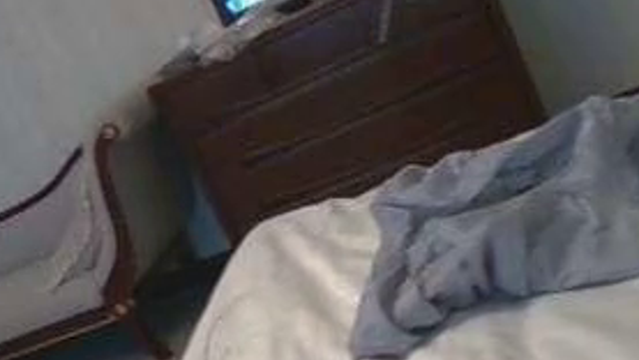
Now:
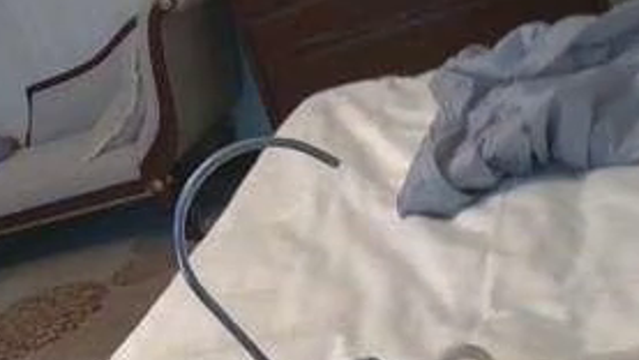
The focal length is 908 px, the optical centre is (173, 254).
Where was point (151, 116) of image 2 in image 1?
[107, 243]
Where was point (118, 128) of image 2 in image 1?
[76, 256]
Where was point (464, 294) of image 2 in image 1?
out of view
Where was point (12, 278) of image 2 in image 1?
out of view
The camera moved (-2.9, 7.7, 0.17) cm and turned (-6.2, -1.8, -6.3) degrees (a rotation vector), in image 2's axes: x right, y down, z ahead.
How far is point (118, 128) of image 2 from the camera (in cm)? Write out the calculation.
Match in image 1: (76, 256)
Lens distortion: small
Without the rotation = (76, 256) rotated by (6.2, 1.8, 6.3) degrees = (110, 149)
Parallax in y = 149 - 128 = 21 px
Pixels from centre = 149 - 254 = -105 px
Depth = (focal length * move down - pixels from centre * move ahead) / parallax = (908 * 7.7 - (-105) * 0.17) / 21 = (6991.6 - (-17.85)) / 21 = 7009.45 / 21 = 333.8 cm
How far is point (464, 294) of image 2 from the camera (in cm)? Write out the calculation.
Match in image 1: out of view, so can't triangulate
Estimated depth ≈ 80.3 cm
